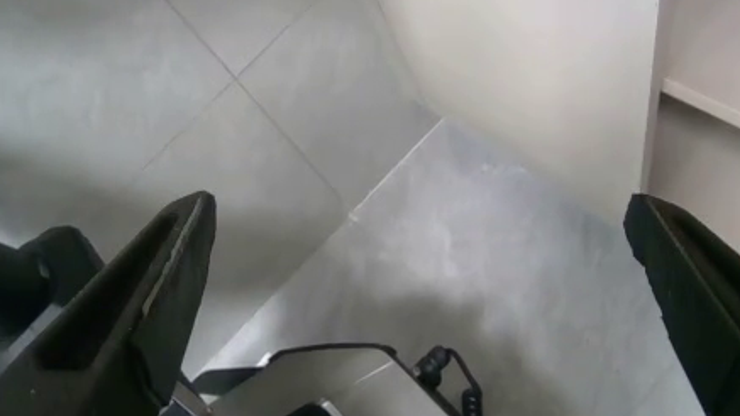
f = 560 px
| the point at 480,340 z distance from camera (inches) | 35.4 |
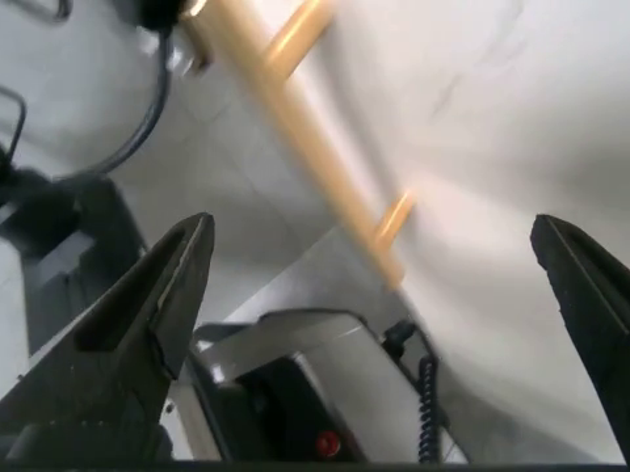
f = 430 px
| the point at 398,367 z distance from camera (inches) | 21.0 |
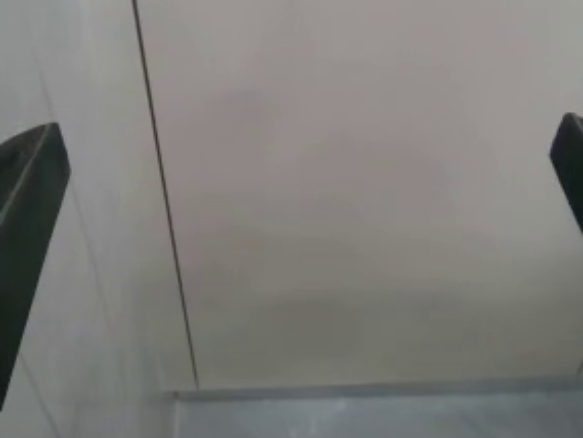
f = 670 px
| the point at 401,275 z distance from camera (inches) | 24.3 |
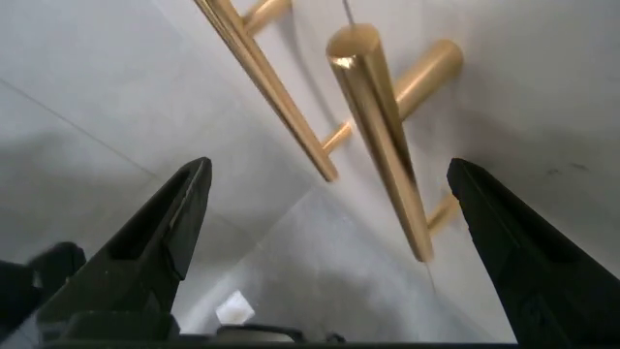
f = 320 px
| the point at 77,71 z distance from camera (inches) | 17.9 |
